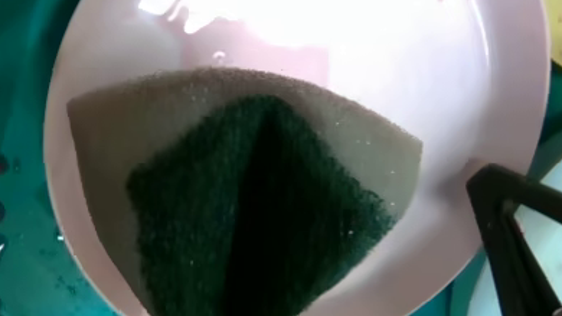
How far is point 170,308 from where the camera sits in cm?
6.5

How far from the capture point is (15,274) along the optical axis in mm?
158

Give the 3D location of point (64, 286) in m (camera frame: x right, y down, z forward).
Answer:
(-0.082, 0.049, 0.168)

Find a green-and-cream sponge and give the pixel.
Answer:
(255,195)

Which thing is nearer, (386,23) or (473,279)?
(386,23)

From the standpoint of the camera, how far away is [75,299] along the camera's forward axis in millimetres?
172

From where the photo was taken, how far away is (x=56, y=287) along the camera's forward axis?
0.547 ft

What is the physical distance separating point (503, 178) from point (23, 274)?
7.56 inches

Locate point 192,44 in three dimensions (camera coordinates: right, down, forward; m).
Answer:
(-0.030, -0.039, 0.156)

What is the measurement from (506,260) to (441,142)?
0.052m

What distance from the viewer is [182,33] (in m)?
0.153

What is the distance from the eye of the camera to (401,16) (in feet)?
0.594

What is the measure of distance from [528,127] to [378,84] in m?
0.075

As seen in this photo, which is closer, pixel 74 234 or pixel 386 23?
pixel 74 234

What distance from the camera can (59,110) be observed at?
0.140m

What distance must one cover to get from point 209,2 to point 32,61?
0.061 meters

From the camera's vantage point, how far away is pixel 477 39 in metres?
0.197

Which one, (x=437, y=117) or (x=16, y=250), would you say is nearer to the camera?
(x=16, y=250)
